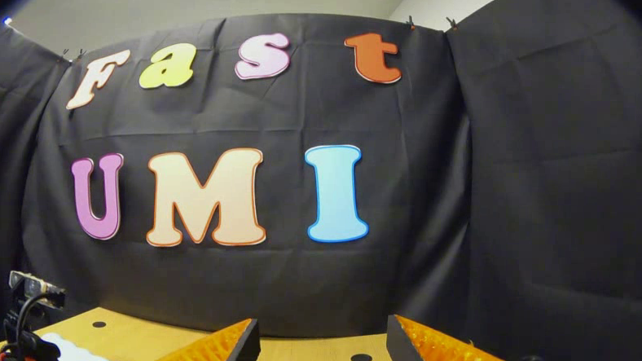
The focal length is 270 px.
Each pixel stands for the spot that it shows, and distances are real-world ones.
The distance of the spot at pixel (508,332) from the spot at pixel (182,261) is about 1050 millimeters.
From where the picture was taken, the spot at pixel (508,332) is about 520 millimeters away.
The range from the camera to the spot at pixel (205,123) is 753 millimeters.
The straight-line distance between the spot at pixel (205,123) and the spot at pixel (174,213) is 327 millimeters.
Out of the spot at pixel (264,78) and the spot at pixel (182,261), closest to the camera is the spot at pixel (182,261).
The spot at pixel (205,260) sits 669 millimeters from the camera.
